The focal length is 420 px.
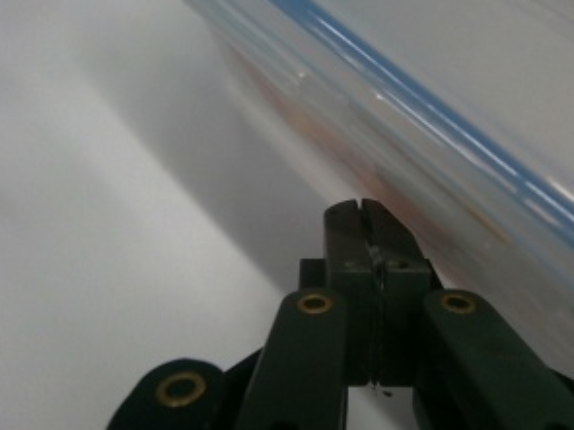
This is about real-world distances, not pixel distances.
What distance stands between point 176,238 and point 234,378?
7.3 centimetres

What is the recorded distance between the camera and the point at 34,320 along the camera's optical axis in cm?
12.1

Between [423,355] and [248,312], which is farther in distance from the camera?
[248,312]

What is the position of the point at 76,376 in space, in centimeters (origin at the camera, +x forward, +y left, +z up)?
(11.4, 5.4, -4.2)

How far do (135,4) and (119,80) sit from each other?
0.130ft

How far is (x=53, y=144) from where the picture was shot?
14.5cm

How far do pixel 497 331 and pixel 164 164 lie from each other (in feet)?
0.364

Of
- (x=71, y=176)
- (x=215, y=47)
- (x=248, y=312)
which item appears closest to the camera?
(x=248, y=312)

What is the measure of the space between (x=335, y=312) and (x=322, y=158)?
0.073 meters

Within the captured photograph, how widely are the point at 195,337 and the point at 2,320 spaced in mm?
52

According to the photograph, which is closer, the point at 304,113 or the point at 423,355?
the point at 423,355

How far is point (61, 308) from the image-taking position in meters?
0.122

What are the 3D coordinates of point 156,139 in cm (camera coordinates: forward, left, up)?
(14.5, 4.3, 2.5)

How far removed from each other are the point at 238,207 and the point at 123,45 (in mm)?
83

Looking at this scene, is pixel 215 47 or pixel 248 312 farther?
pixel 215 47

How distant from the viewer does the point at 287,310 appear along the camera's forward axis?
70mm

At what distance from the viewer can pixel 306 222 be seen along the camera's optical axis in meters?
0.130

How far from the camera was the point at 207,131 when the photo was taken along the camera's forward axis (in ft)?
0.478

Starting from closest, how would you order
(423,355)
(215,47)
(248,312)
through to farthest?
1. (423,355)
2. (248,312)
3. (215,47)

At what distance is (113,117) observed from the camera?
0.489 ft

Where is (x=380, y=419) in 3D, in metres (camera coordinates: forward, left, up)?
(0.099, -0.022, -0.049)

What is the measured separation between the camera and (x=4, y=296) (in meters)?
0.124

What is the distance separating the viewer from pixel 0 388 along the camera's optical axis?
0.114m
